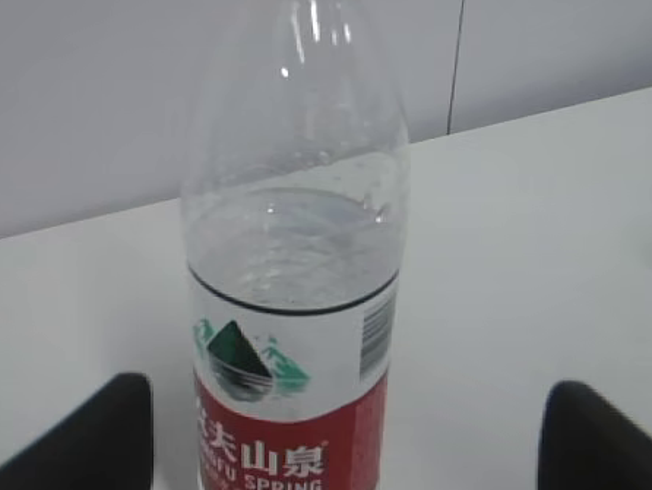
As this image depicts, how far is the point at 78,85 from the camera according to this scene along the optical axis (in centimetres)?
42.9

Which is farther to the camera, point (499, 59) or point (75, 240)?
point (499, 59)

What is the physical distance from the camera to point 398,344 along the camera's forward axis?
0.363 meters

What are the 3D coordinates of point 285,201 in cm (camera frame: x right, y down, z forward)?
(-1.0, -1.1, 18.0)

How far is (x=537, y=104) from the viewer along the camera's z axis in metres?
0.664

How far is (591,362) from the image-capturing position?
1.163ft

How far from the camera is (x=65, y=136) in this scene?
44.1cm

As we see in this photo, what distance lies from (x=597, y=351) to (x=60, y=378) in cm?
25.9

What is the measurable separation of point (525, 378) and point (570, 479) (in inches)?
9.68

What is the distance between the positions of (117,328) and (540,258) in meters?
0.247

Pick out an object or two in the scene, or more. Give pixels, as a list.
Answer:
- water (294,245)

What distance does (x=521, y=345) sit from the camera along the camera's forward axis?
0.364m

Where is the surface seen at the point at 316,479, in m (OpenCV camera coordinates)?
(-0.003, 0.069, 0.216)

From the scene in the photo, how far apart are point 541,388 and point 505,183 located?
217 mm

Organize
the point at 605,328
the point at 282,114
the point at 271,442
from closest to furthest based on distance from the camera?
the point at 282,114, the point at 271,442, the point at 605,328

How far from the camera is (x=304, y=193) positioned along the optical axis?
180 millimetres

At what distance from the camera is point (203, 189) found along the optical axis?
0.612ft

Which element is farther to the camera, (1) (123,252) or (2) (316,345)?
(1) (123,252)
